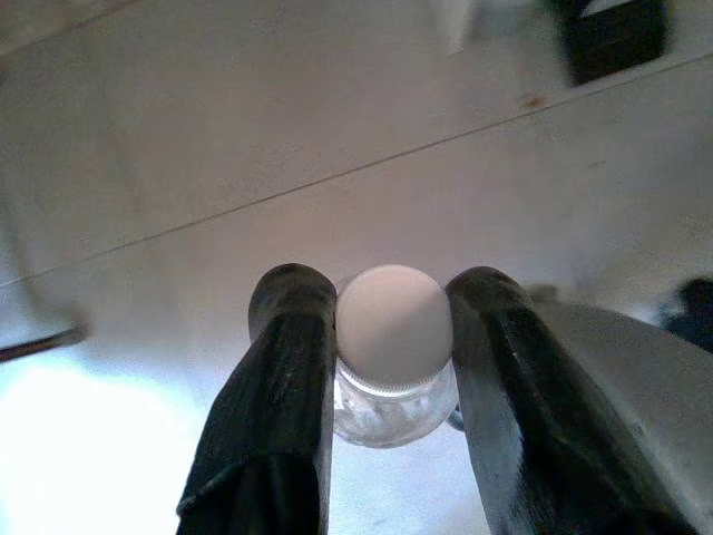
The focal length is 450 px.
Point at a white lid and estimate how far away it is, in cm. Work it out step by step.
Position in the image: (393, 347)
Opposite edges: (393, 265), (393, 386)
Span in the image = 386 - 265 = 121 px
Real span: about 2.6 cm
Depth = focal length * real span / span in the image = 450 * 2.6 / 121 = 9.7 cm
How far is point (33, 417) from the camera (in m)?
0.83
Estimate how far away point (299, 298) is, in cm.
8.5
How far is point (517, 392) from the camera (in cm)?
6.2
